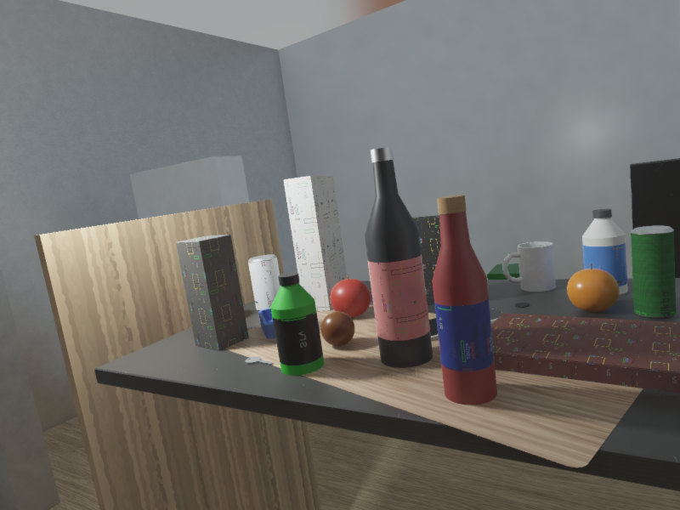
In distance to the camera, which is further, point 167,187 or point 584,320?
point 167,187

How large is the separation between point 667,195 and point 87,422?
2.47 m

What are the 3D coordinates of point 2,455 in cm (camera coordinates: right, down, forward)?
(-132.9, 78.7, 181.3)

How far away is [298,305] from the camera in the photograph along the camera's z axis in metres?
0.65

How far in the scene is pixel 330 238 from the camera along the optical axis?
1046mm

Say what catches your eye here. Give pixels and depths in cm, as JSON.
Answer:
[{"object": "can", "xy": [264, 280], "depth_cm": 103.6}, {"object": "bottle", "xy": [462, 311], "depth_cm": 49.8}, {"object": "mug", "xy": [533, 266], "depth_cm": 90.7}]

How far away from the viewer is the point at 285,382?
64.5 cm

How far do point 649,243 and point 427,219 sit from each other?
14.18 inches

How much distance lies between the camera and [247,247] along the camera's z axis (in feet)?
4.10

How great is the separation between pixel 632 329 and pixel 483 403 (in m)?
0.25

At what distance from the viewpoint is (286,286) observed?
66.5 cm

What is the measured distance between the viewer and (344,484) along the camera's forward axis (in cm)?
183.9

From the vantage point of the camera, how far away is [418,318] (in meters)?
0.63

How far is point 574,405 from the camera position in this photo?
19.04 inches

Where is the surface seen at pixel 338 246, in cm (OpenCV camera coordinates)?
(-0.3, -2.2, 111.6)

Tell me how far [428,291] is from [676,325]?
1.361 ft

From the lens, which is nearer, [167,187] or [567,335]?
[567,335]

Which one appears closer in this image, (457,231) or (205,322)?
(457,231)
